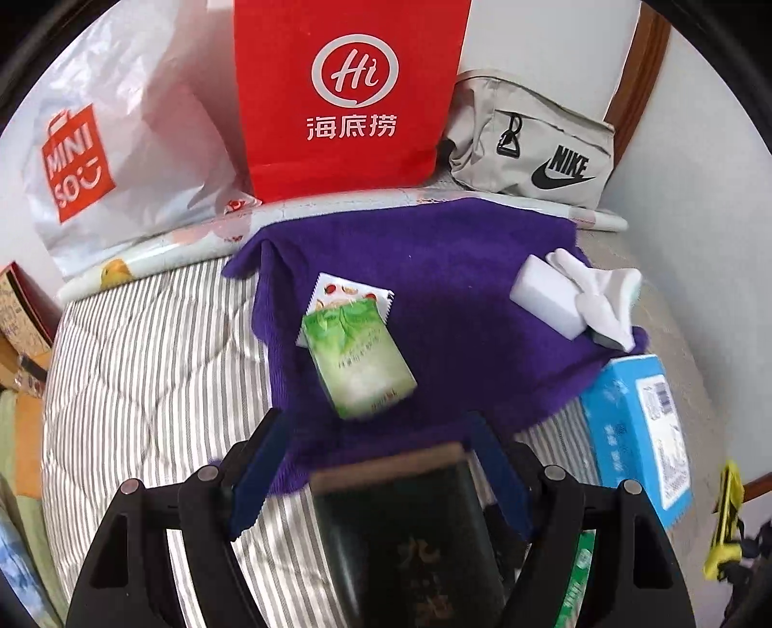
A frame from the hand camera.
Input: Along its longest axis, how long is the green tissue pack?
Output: Approx. 7.9 cm.
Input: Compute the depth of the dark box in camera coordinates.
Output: Approx. 11.3 cm.
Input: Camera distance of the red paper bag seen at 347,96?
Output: Approx. 22.0 cm.
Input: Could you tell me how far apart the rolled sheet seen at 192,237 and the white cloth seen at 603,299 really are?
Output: Approx. 38.0 cm.
